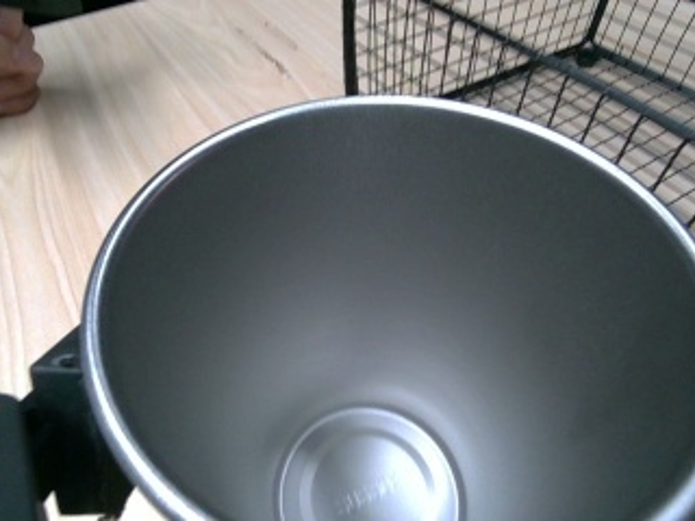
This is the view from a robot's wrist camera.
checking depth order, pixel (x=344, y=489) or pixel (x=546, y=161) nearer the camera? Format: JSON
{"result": "pixel (x=546, y=161)"}

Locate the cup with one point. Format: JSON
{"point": [411, 326]}

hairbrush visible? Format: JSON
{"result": false}

